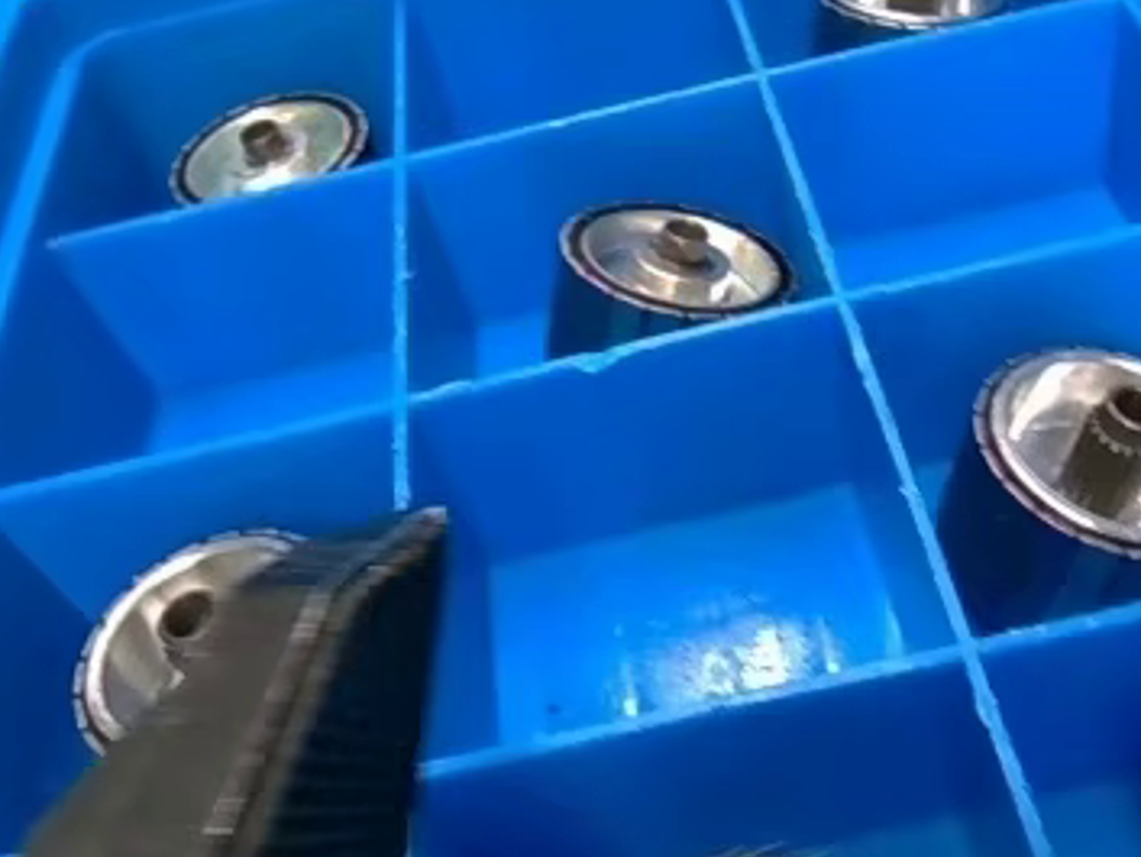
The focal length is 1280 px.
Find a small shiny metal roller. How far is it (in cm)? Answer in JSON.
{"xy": [279, 140], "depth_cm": 19.9}
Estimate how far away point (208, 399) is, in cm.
19.5
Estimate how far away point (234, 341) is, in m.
0.192
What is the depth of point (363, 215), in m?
0.182
